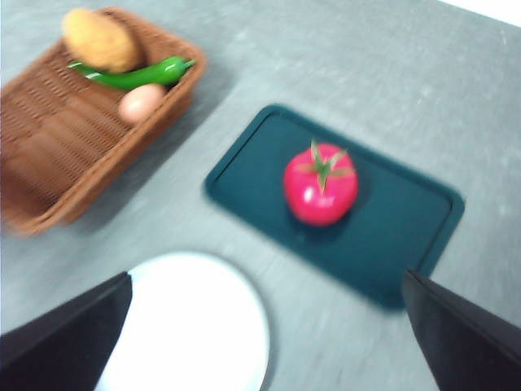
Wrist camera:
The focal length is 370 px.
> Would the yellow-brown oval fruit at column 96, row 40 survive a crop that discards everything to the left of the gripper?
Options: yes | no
no
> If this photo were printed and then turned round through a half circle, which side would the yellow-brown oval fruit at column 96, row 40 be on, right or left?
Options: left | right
right
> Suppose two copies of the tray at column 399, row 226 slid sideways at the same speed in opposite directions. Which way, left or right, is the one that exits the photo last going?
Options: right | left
left
